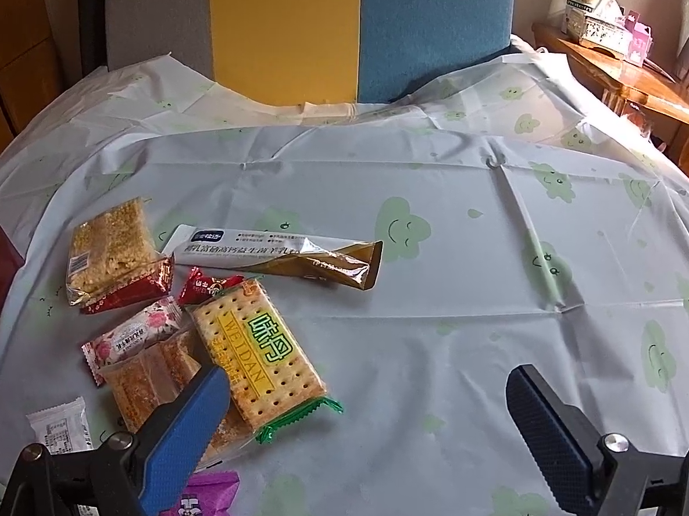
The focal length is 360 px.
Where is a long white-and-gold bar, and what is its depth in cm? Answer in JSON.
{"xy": [282, 255], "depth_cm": 24.3}
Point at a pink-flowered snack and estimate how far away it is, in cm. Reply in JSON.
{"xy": [134, 330], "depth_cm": 19.7}
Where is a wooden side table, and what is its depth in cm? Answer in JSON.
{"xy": [636, 89], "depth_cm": 55.1}
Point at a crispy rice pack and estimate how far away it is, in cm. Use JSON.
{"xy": [107, 251], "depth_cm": 21.0}
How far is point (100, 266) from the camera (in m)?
0.201
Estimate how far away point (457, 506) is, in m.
0.153
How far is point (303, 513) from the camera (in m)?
0.150
